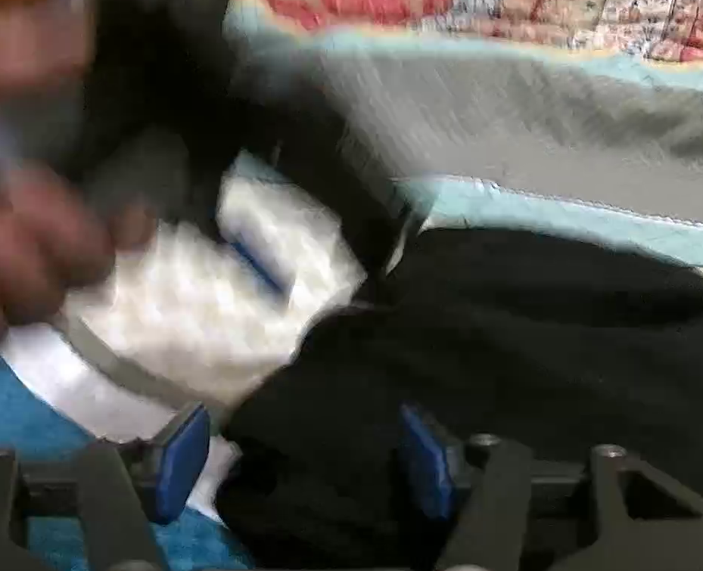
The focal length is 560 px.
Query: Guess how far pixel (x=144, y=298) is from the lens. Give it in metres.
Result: 0.426 m
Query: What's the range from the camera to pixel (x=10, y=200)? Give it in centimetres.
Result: 13.6 cm
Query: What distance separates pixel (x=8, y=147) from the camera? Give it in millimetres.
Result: 137 mm
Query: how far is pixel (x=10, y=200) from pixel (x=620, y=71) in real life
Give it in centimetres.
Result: 68.6 cm
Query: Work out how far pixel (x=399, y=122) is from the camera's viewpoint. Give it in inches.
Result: 27.2 in
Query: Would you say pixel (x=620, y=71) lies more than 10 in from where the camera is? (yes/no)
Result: yes
